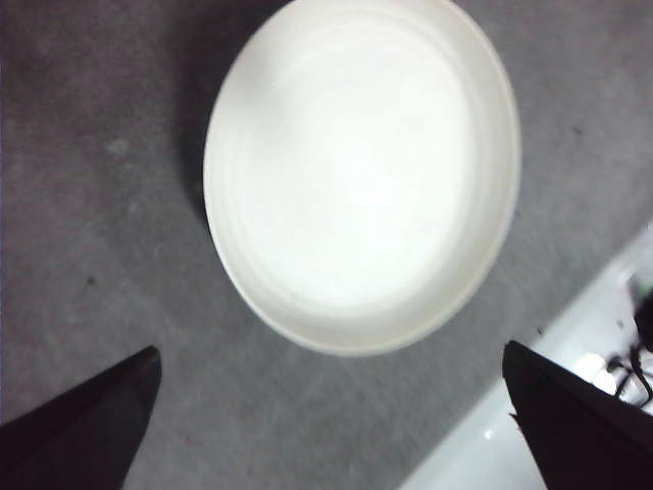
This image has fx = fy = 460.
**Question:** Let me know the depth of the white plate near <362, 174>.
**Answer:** 28.0 centimetres

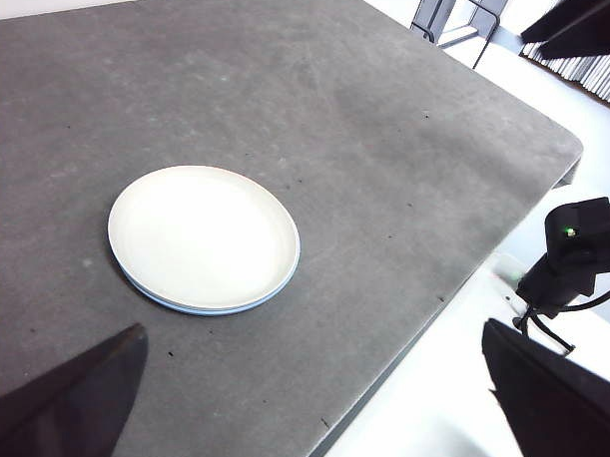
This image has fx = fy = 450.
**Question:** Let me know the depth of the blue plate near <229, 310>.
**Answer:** 47.4 centimetres

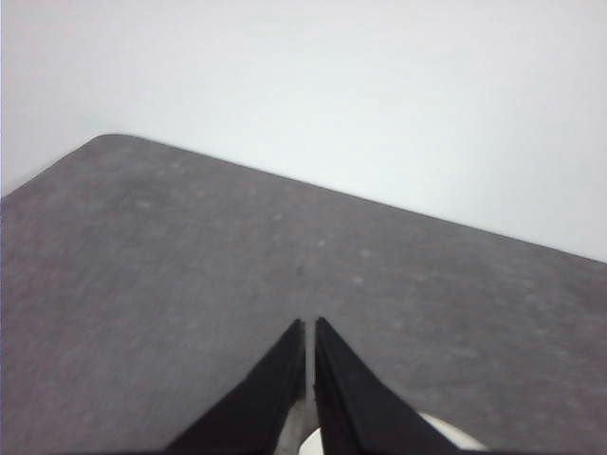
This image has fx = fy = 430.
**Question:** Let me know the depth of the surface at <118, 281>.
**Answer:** 42.2 centimetres

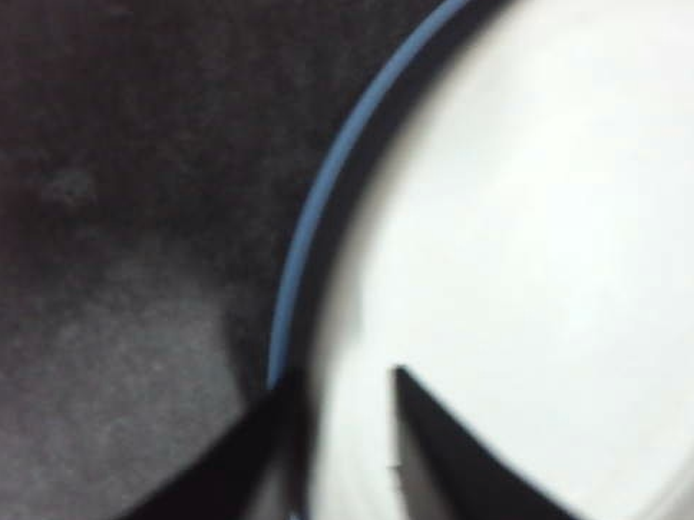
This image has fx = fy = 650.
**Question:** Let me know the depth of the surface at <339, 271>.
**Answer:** 13.4 centimetres

